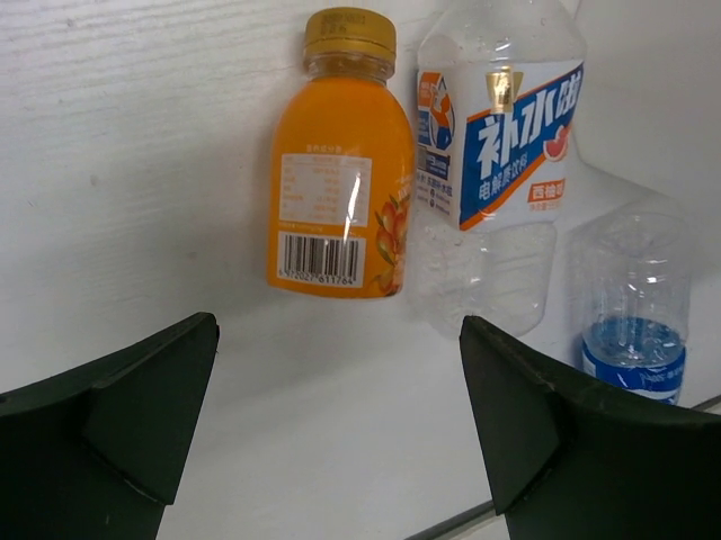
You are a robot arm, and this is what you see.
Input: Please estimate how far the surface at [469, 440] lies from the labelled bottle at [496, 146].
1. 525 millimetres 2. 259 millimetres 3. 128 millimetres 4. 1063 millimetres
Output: 2
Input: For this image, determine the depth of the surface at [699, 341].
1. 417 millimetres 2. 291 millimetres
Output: 1
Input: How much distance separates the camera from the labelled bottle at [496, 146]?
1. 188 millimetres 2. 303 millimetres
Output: 1
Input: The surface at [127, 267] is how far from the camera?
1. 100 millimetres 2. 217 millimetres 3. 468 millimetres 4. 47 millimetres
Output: 2
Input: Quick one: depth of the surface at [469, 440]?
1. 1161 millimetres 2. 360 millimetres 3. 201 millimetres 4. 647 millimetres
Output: 2
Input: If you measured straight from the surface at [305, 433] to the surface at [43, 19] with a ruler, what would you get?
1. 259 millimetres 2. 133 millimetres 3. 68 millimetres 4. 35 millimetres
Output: 1
